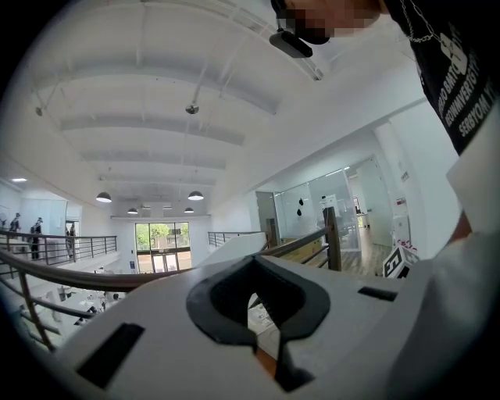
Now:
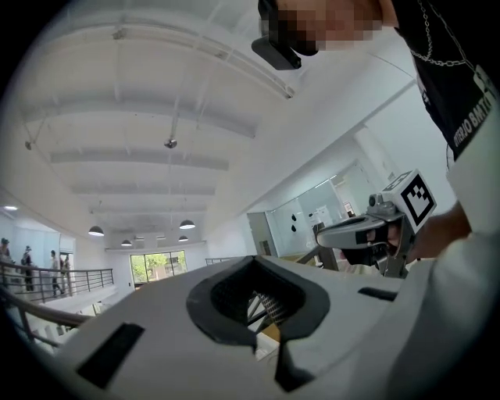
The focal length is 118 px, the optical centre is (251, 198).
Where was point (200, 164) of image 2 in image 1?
[215, 136]
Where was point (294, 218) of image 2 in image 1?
[301, 202]
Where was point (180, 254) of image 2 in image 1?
[183, 225]
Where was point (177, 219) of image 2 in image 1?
[185, 191]
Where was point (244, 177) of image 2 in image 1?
[259, 154]
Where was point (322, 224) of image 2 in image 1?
[332, 208]
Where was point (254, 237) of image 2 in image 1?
[260, 215]
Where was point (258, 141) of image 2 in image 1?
[279, 119]
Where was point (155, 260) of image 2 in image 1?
[158, 230]
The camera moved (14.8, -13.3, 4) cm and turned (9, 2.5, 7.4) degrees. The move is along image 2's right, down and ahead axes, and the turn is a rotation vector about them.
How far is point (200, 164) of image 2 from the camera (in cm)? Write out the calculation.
Same point in image 1: (215, 136)
Lens distortion: too large to triangulate
Depth by eye ≈ 328.6 cm
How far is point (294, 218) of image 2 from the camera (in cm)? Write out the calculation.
Same point in image 1: (301, 202)
Lens distortion: small
Corrected for the turn = (301, 202) rotated by (-9, -2.5, -7.4) degrees = (297, 214)
Disparity in y = 214 - 218 = -4 px, too small to triangulate
Depth by eye ≈ 420.2 cm
